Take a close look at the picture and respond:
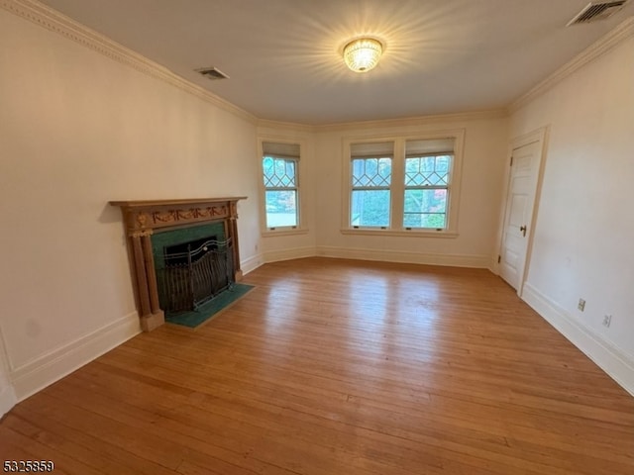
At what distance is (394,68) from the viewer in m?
2.71

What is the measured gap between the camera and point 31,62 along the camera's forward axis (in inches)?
71.0

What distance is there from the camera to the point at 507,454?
1404 mm

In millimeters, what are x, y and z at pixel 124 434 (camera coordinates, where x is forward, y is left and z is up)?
(1546, 1134, -1163)

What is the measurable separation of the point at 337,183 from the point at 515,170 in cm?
286

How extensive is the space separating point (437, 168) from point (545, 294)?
2.61 metres

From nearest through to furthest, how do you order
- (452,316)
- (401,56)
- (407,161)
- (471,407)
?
(471,407) → (401,56) → (452,316) → (407,161)

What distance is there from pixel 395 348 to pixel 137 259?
8.44 feet

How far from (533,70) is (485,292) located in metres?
2.66

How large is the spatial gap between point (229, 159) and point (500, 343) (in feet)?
13.3

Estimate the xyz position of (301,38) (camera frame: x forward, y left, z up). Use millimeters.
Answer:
(2176, 127, 1654)

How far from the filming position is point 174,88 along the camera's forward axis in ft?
9.75

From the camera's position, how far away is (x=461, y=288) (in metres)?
3.75

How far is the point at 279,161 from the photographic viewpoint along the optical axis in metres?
5.08

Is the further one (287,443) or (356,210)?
(356,210)

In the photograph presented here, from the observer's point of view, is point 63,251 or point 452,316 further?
point 452,316

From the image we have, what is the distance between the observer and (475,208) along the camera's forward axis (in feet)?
15.0

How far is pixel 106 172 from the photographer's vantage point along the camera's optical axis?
2299 millimetres

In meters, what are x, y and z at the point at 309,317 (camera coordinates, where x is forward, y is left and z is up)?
(2.97, 0.08, -0.90)

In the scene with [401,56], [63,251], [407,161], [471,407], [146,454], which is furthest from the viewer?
[407,161]

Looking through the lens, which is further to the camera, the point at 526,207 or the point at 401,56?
the point at 526,207

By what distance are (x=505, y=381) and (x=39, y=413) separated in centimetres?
321

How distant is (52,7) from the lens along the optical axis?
1.81 meters
